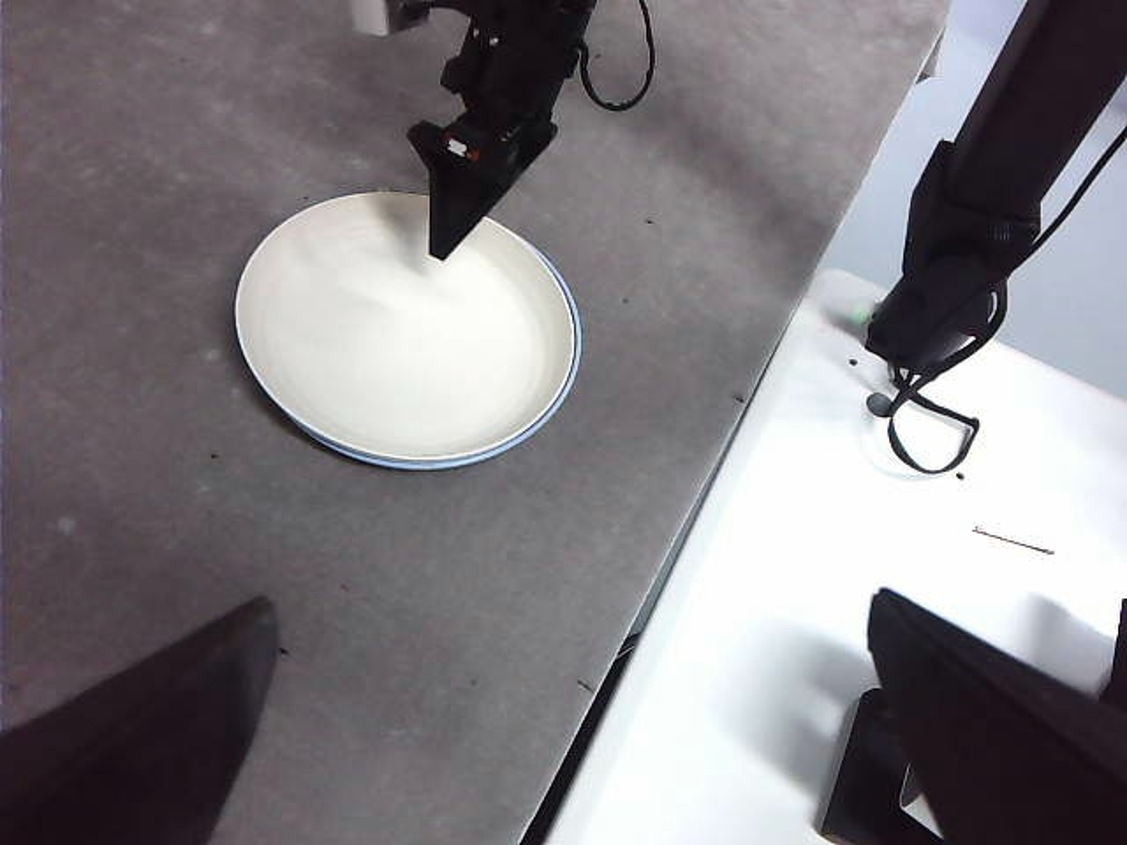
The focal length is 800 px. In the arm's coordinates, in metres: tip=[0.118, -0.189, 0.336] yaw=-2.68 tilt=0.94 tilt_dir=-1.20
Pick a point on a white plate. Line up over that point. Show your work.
White plate: at (416, 361)
Where the gripper would land: (506, 840)
Gap right in the image ≈ -0.070 m
Gap up in the image ≈ 0.268 m
Image right, in the arm's axes = (cos(yaw), sin(yaw)) = (cos(-2.68), sin(-2.68)) = (-0.895, -0.445)
Image up, in the arm's axes = (-sin(yaw), cos(yaw)) = (0.445, -0.895)
Move = gap right × image right + gap up × image up = -0.070 × (-0.895, -0.445) + 0.268 × (0.445, -0.895) = (0.182, -0.209) m
New position = tip + move = (0.118, -0.189) + (0.182, -0.209) = (0.300, -0.398) m
Distance to move = √(0.182² + (-0.209)²) = 0.277 m
Lined up before moving (within 0.02 m)? 0.277 ≥ 0.02, so no
